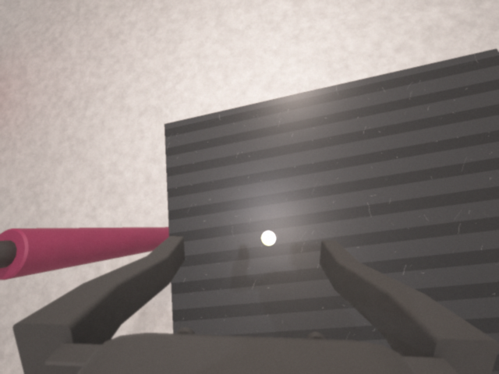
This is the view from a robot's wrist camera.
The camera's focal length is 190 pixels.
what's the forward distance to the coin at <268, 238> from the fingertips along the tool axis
~6.4 inches
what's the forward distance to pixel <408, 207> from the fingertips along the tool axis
~6.1 inches
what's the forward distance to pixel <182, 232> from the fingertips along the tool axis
~7.3 inches
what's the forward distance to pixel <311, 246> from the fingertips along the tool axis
~6.0 inches
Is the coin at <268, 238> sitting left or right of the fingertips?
right
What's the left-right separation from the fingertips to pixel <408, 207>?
right: 8.7 inches
